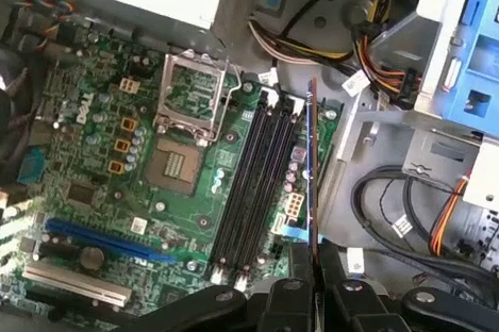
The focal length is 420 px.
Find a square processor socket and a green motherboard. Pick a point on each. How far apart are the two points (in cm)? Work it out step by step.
Square processor socket: pixel (175, 162), depth ≈ 34.7 cm
Green motherboard: pixel (106, 178), depth ≈ 34.8 cm
Difference across the image ≈ 5.9 cm
Depth difference = 34.8 - 34.7 = 0.1 cm
Straight-line distance = sqrt(difference across the image^2 + depth difference^2) = sqrt(5.9^2 + 0.1^2) = 5.9 cm
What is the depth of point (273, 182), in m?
0.344
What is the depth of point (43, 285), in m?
0.353
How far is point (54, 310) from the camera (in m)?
0.349
